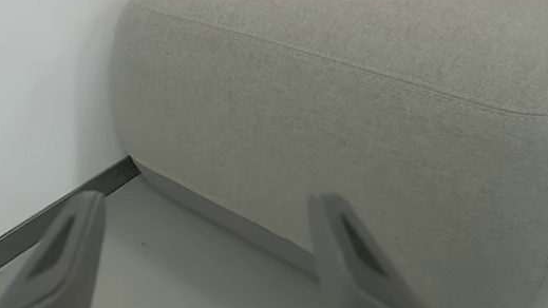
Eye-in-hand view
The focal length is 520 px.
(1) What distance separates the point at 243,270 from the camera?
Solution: Its depth is about 69.7 centimetres.
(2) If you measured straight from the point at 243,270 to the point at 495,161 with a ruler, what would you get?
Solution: They're about 38.1 centimetres apart.
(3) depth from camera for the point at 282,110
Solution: Roughly 50.5 centimetres from the viewpoint.
